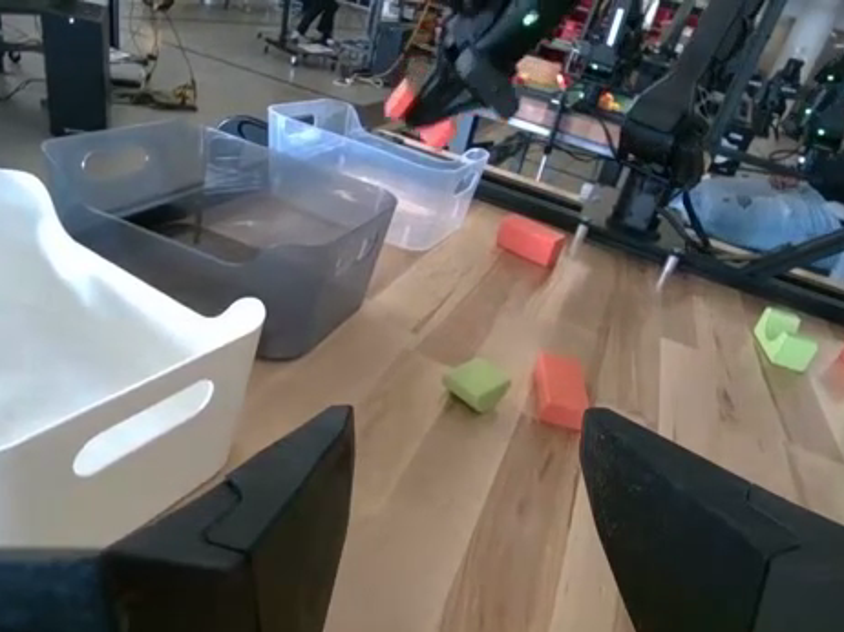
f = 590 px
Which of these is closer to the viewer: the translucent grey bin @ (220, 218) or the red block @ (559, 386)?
red block

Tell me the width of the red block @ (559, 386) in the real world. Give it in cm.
3.4

